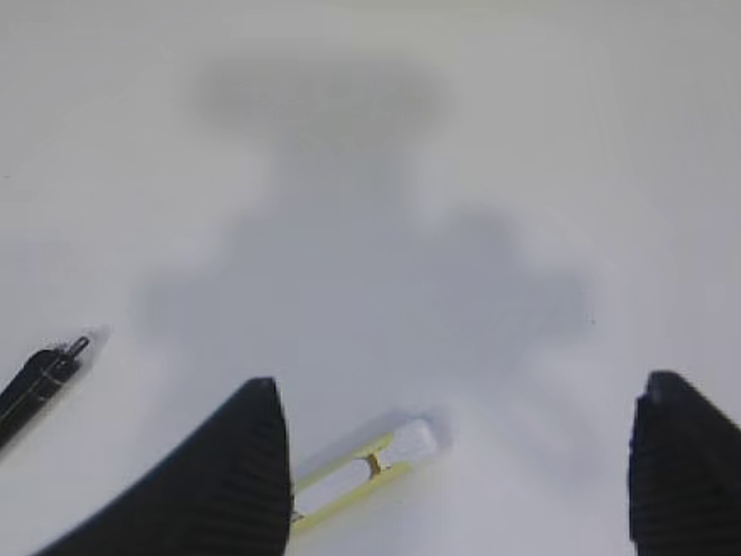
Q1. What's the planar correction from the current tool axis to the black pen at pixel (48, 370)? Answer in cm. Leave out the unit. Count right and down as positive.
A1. (-14.4, 10.0)

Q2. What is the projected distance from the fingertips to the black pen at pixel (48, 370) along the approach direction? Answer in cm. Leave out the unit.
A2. 15.7

